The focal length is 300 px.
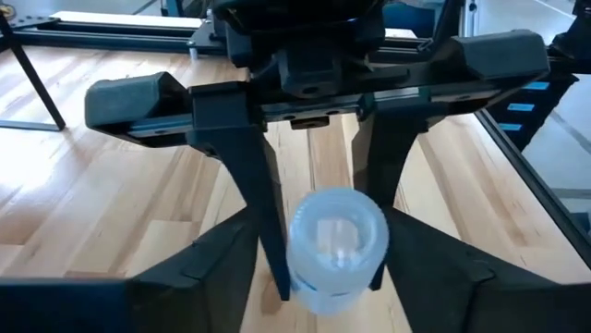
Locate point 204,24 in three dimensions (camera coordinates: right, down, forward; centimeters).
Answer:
(-17.3, -26.8, 55.0)

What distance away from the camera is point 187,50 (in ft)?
1.69

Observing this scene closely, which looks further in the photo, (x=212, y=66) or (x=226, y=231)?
(x=212, y=66)

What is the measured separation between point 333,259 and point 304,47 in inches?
2.85

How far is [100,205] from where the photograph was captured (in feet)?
0.87

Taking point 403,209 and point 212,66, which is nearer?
point 403,209

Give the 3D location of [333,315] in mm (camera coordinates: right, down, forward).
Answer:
(25, 100, 204)

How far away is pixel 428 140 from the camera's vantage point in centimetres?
36.0

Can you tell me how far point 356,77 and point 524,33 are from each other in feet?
0.19

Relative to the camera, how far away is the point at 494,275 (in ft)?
0.20

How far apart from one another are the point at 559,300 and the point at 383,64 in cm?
51.8

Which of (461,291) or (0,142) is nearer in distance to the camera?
(461,291)

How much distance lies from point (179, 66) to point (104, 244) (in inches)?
13.26

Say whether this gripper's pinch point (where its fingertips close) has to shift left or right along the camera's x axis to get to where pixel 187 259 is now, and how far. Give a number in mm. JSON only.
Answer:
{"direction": "left", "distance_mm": 34}

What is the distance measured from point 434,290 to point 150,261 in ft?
0.71

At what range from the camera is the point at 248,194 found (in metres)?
0.12

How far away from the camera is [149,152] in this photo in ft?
1.06

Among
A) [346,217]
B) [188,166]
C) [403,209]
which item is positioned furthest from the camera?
[188,166]

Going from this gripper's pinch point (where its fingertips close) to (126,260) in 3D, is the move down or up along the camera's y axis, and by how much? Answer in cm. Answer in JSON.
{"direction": "down", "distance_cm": 5.1}

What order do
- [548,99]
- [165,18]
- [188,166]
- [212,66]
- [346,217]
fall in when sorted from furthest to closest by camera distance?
1. [165,18]
2. [548,99]
3. [212,66]
4. [188,166]
5. [346,217]

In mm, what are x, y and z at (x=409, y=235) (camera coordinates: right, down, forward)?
(32, 19, 85)

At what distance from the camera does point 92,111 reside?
109mm

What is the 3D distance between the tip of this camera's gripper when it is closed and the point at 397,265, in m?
0.03

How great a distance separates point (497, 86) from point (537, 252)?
0.21 metres

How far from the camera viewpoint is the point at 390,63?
516mm

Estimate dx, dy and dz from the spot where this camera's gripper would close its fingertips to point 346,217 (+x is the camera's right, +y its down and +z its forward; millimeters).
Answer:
(5, -4, -16)

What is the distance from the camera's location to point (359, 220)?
9.4 cm
